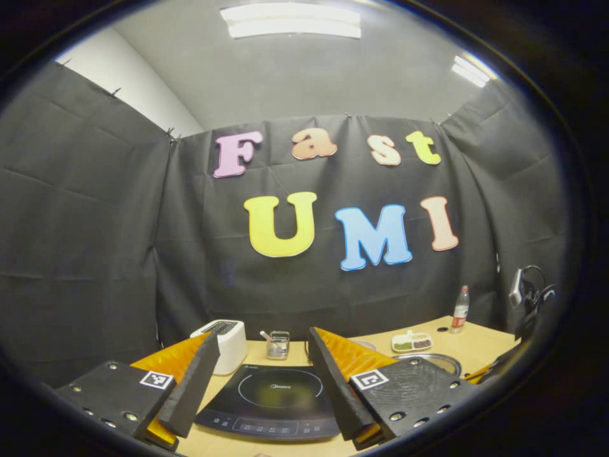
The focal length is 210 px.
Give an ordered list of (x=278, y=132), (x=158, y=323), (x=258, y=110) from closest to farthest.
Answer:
(x=158, y=323)
(x=278, y=132)
(x=258, y=110)

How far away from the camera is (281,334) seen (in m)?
0.736

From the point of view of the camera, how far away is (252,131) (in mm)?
1175

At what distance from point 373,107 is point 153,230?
2.859 metres

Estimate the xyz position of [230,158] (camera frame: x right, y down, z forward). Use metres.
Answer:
(-0.428, -0.482, 1.099)

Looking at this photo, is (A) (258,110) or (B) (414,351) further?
(A) (258,110)

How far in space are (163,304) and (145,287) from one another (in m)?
0.153

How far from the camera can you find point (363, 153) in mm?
1104

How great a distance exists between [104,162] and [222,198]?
691 millimetres

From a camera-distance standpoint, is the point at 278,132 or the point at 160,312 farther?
the point at 278,132

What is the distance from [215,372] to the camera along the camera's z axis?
440mm

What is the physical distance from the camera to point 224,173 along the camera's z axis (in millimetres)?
1068

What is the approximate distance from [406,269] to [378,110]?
2.433 m

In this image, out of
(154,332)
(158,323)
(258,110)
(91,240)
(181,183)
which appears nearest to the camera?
(91,240)

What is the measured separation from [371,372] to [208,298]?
1.003 metres

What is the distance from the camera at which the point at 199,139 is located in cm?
113.2

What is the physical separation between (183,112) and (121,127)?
5.457 ft

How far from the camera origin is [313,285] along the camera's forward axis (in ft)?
3.032

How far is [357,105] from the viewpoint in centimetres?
214.0

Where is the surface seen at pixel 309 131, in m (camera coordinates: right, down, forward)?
(0.062, -0.699, 1.169)

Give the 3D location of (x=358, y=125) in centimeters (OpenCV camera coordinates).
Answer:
(40.4, -78.0, 119.1)

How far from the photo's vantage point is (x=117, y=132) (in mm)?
602

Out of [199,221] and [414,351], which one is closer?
[414,351]
